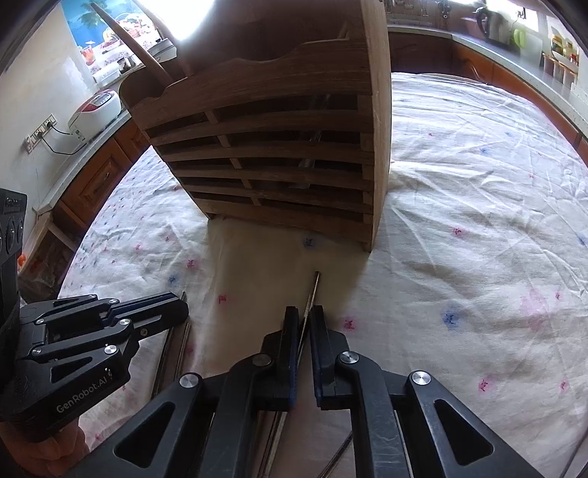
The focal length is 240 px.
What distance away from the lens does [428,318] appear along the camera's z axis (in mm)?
106

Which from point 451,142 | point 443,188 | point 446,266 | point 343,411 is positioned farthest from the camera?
point 451,142

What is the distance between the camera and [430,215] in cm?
14.1

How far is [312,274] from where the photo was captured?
13.9 centimetres

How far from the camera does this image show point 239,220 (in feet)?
0.593

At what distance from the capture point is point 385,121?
0.312 ft

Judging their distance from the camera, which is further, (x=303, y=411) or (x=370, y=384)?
(x=303, y=411)

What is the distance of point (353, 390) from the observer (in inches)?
2.53

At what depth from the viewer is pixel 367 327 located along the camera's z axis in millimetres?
113

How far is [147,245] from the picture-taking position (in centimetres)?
20.0

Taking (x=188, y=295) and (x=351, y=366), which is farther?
(x=188, y=295)

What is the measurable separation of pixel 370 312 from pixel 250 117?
0.371 feet

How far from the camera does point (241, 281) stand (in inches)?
5.85

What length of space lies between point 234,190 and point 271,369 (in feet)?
0.353

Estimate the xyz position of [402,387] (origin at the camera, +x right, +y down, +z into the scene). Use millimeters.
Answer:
(37, 51, 63)

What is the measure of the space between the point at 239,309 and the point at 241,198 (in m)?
0.073

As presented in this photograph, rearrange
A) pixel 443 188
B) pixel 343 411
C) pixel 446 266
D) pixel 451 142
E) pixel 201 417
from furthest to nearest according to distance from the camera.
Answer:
pixel 451 142 → pixel 443 188 → pixel 446 266 → pixel 343 411 → pixel 201 417

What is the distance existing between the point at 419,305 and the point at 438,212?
71mm

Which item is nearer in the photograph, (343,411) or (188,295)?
(343,411)

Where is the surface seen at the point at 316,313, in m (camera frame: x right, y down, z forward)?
(0.011, 0.036, 0.109)

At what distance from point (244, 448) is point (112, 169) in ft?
3.685

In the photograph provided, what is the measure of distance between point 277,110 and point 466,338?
5.62 inches

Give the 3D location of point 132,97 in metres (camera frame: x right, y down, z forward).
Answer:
(-0.103, -0.092, 0.103)
